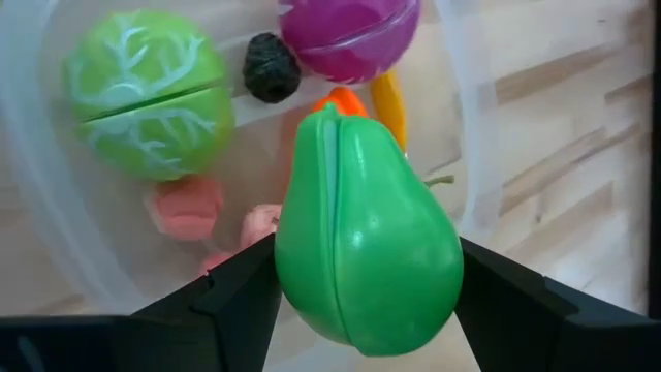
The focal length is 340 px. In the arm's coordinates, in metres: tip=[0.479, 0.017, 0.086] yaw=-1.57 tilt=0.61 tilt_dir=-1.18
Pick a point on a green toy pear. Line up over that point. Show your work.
Green toy pear: pixel (362, 234)
Going straight down, the gripper lands at: (277, 212)
Gap right in the picture ~ -0.021 m (measured in the arm's xy plane; from this camera angle, the point appears right of the landing spot)
Gap up in the picture ~ 0.014 m (measured in the arm's xy plane; from this camera angle, the point appears below the landing spot)
Picture right, in the arm's axes = (cos(yaw), sin(yaw)) = (cos(-1.57), sin(-1.57)) = (0.001, -1.000)
Picture up, in the arm's axes = (-sin(yaw), cos(yaw)) = (1.000, 0.001)
Move = gap right * picture right + gap up * picture up = -0.021 * (0.001, -1.000) + 0.014 * (1.000, 0.001) = (0.014, 0.021) m
New position = tip + move = (0.479, 0.017) + (0.014, 0.021) = (0.493, 0.038) m
Distance to move = sqrt(0.014**2 + 0.021**2) = 0.025 m
Lined up to begin with (within 0.02 m)? 0.025 >= 0.02, so no
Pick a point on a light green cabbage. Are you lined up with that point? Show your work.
Light green cabbage: pixel (150, 93)
Going straight down, the gripper lands at: (277, 212)
Gap right in the picture ~ -0.057 m
Gap up in the picture ~ 0.049 m
Picture right, in the arm's axes = (cos(yaw), sin(yaw)) = (cos(-1.57), sin(-1.57)) = (0.001, -1.000)
Picture up, in the arm's axes = (-sin(yaw), cos(yaw)) = (1.000, 0.001)
Move = gap right * picture right + gap up * picture up = -0.057 * (0.001, -1.000) + 0.049 * (1.000, 0.001) = (0.049, 0.057) m
New position = tip + move = (0.479, 0.017) + (0.049, 0.057) = (0.528, 0.074) m
Distance to move = sqrt(0.049**2 + 0.057**2) = 0.075 m
Lined up (within 0.02 m)? 0.075 >= 0.02, so no
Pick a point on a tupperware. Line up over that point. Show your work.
Tupperware: pixel (42, 207)
Going straight down, the gripper lands at: (277, 212)
Gap right in the picture ~ -0.092 m
Gap up in the picture ~ 0.012 m
Picture right, in the arm's axes = (cos(yaw), sin(yaw)) = (cos(-1.57), sin(-1.57)) = (0.001, -1.000)
Picture up, in the arm's axes = (-sin(yaw), cos(yaw)) = (1.000, 0.001)
Move = gap right * picture right + gap up * picture up = -0.092 * (0.001, -1.000) + 0.012 * (1.000, 0.001) = (0.012, 0.092) m
New position = tip + move = (0.479, 0.017) + (0.012, 0.092) = (0.491, 0.109) m
Distance to move = sqrt(0.012**2 + 0.092**2) = 0.093 m
Lined up to begin with (within 0.02 m)? 0.093 >= 0.02, so no
